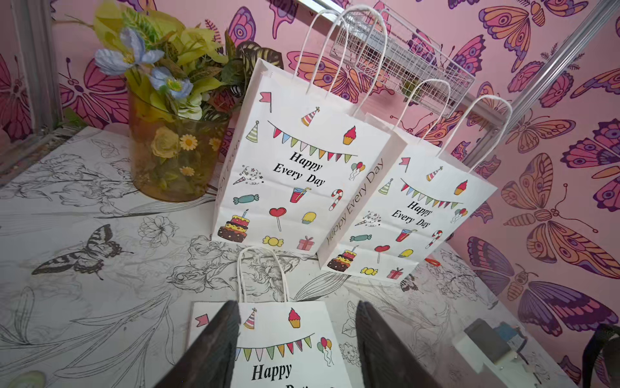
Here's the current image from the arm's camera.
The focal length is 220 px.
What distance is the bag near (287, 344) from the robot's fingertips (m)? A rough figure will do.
0.25
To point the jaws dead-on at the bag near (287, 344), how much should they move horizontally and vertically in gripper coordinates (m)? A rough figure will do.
0.02 to the left / 0.23 down
